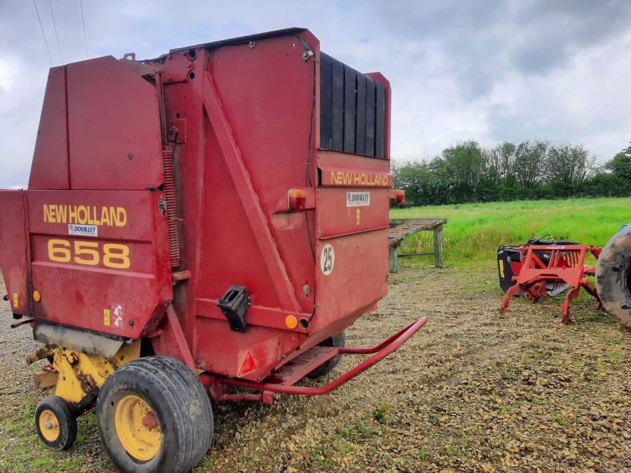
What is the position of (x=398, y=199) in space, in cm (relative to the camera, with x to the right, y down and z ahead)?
(70, -32, 397)

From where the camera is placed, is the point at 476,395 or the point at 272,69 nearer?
the point at 272,69

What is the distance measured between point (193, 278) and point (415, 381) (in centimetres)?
232

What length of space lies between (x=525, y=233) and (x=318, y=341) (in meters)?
11.8

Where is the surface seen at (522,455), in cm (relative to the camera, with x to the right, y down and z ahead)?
(136, 144, 308)

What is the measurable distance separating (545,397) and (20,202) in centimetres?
447

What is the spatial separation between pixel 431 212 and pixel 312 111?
30.3 metres

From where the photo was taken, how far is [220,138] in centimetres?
300

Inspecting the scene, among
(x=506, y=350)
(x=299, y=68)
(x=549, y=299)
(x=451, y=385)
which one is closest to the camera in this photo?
(x=299, y=68)

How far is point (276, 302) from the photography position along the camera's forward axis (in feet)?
9.69

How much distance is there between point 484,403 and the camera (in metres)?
3.83

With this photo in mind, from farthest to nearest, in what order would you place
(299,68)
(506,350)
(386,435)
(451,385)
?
(506,350)
(451,385)
(386,435)
(299,68)

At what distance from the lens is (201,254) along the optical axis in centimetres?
319

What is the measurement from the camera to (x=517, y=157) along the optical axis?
56.3m

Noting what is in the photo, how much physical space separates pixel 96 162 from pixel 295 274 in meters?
1.63

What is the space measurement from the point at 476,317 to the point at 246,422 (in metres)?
3.98

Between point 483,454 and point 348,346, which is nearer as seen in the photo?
point 483,454

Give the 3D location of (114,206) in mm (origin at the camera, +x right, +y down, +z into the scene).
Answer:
(-1333, -202, 3100)

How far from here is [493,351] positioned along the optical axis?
505 cm

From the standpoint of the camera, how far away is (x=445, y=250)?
12828 mm

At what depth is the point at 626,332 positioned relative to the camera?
530cm

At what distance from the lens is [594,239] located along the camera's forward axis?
12344mm

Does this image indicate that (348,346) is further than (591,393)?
Yes
